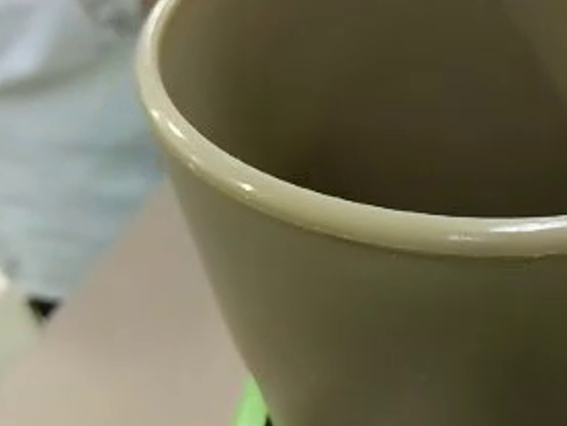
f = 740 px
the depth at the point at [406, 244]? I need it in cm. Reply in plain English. Seen from the camera, the point at [406, 244] lies at a depth of 5.8 cm.
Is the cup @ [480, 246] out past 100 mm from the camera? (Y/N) N
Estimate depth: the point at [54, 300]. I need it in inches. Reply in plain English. Relative to the camera, the point at [54, 300] sits at a depth of 28.7 in.
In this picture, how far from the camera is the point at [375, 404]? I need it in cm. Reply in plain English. The camera is separated from the point at [375, 404] by 7.5 cm.
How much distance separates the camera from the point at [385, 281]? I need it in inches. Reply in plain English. The camera is separated from the point at [385, 281] by 2.4 in.
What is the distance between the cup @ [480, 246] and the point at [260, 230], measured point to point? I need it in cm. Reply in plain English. Measured point to point, the cup @ [480, 246] and the point at [260, 230] are 1.9 cm apart.
